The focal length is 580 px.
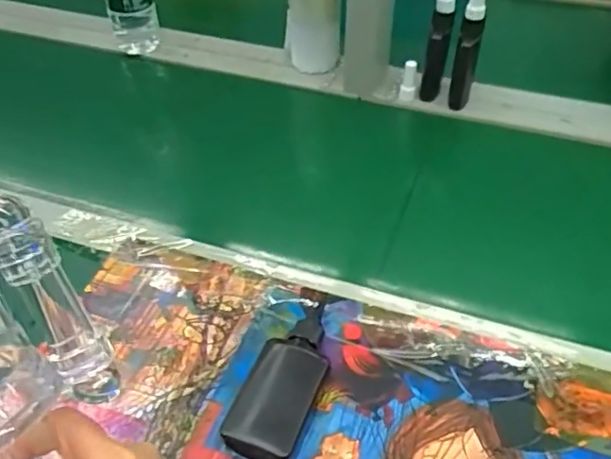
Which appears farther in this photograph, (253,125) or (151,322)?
(253,125)

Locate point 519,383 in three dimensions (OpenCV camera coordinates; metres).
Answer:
(0.168, 0.121, 0.454)

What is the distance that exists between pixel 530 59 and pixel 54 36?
817 mm

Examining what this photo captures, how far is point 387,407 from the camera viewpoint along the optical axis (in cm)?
44.5

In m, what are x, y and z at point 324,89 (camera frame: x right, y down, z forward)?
(0.025, -0.187, 0.777)

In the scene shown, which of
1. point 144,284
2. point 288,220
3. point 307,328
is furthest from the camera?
point 288,220

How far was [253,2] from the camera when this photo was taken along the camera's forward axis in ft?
3.71

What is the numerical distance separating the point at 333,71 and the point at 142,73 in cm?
28.8

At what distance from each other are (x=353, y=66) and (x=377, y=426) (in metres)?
0.47

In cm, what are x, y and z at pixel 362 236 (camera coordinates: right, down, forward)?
(8.9, 1.1, 91.0)

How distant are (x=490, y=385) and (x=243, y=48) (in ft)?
1.91

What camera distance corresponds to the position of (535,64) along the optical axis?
3.543 feet

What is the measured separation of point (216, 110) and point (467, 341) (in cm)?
53.2

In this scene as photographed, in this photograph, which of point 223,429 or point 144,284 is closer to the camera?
point 223,429

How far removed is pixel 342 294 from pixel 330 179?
1.273ft

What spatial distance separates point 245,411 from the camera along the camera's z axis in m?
0.43

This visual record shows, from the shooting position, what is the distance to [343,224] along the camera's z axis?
3.025ft

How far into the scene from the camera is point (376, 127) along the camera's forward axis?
0.79 metres

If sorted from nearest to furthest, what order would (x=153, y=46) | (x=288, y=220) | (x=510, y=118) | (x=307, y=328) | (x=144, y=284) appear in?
(x=307, y=328) → (x=144, y=284) → (x=510, y=118) → (x=153, y=46) → (x=288, y=220)

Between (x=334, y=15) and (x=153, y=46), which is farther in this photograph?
(x=153, y=46)

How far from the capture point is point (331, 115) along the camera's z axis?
0.80 meters

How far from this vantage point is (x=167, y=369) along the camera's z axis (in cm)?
46.9

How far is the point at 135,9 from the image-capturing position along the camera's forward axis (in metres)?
0.79
